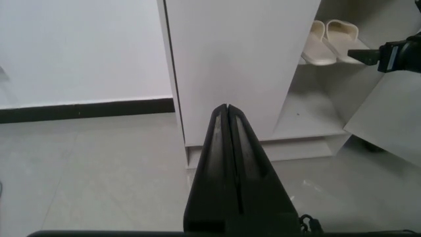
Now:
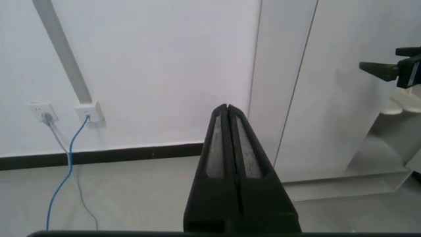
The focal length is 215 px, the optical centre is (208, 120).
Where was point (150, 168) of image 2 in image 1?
[74, 130]
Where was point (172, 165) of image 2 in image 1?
[98, 126]
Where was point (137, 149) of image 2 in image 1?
[57, 108]
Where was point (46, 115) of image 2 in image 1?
out of view
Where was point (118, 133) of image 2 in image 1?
[27, 89]
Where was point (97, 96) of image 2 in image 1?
out of view
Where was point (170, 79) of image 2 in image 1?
[65, 18]
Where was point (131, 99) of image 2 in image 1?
[26, 45]
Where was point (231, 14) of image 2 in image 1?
out of view
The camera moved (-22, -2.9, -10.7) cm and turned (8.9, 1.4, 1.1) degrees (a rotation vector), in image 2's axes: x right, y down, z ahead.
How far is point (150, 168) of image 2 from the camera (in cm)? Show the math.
Match in image 1: (74, 130)
Lens distortion: small
With the camera's turn undone = (74, 130) rotated by (-8.9, -1.4, -1.1) degrees = (64, 167)
Parallax in x = 64 - 150 = -86 px
Pixels from centre = 64 - 208 = -144 px
Depth = (focal length * move right - pixels from centre * move ahead) / parallax = (215 * (-22) - (-144) * (-10.7)) / (-86) = (-4730 - 1540.8) / (-86) = -6270.8 / (-86) = 72.9 cm
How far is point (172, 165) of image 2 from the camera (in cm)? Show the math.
Match in image 1: (98, 126)
Lens distortion: small
With the camera's turn undone = (98, 126) rotated by (-8.9, -1.4, -1.1) degrees = (90, 162)
Parallax in x = 90 - 172 = -82 px
Pixels from centre = 90 - 208 = -118 px
Depth = (focal length * move right - pixels from centre * move ahead) / parallax = (215 * (-22) - (-118) * (-10.7)) / (-82) = (-4730 - 1262.6) / (-82) = -5992.6 / (-82) = 73.1 cm
